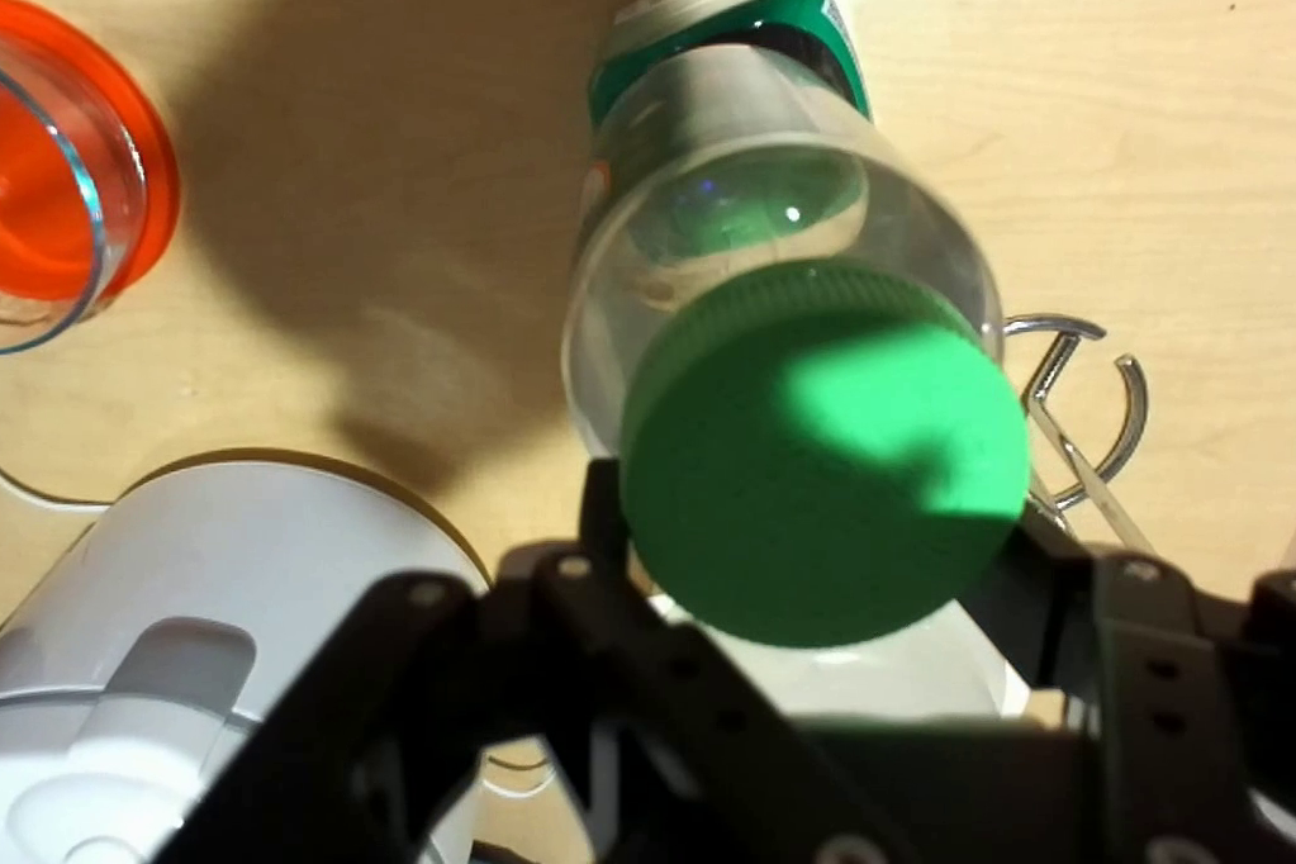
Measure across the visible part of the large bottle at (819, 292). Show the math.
Physical span ≈ 7.3 cm
Opposite edges: (571, 408), (962, 226)
Span in the image = √((962 - 571)² + (408 - 226)²) = 431 px
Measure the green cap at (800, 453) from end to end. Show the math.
Physical span ≈ 5.6 cm
Opposite edges: (622, 465), (1027, 439)
Span in the image = √((1027 - 622)² + (465 - 439)²) = 406 px
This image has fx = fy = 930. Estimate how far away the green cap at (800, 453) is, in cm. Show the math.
Distance from the camera = focal length × physical span / span in the image = 930 × 5.6 / 406 = 12.8 cm
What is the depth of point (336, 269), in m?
0.502
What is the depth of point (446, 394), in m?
0.538
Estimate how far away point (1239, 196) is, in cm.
47.3
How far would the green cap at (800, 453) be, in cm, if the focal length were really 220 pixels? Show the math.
Distance from the camera = focal length × physical span / span in the image = 220 × 5.6 / 406 = 3.0 cm
